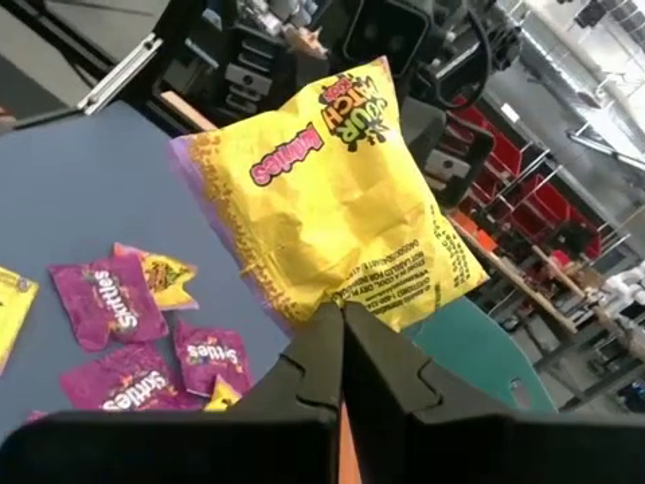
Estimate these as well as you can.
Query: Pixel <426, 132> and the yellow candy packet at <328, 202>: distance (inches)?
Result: I get 6.7in.
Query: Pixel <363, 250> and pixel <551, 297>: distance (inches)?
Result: I get 160.7in.
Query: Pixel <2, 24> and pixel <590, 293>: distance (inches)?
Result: I get 169.3in.
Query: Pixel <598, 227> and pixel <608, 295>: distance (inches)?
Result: I get 45.8in.
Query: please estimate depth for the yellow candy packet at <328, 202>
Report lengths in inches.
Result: Estimated at 4.7in.
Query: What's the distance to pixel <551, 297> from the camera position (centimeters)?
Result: Maybe 371.2cm.
